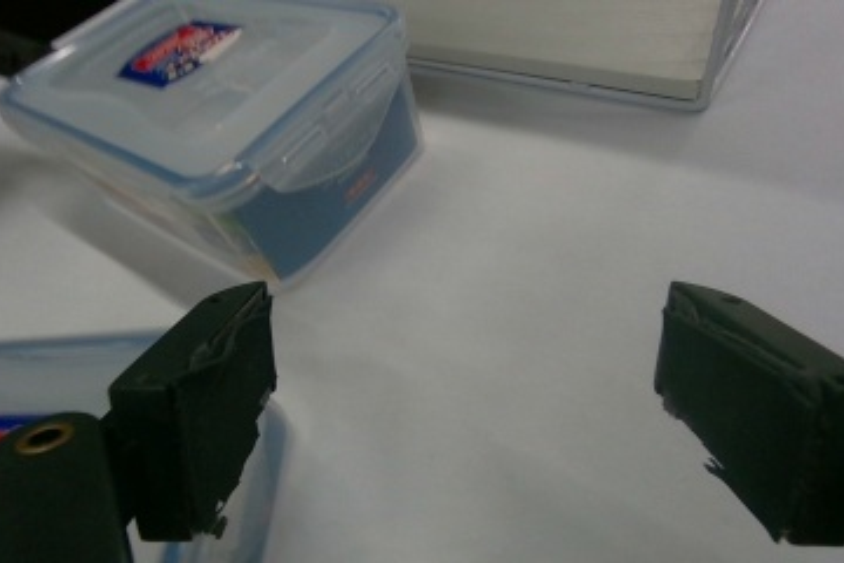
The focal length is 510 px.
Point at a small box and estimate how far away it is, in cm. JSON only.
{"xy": [226, 106], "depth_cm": 19.5}
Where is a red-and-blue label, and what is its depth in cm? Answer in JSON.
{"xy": [193, 45], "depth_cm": 23.1}
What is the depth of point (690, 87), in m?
0.228
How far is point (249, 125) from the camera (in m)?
0.185
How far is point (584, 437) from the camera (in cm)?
15.9
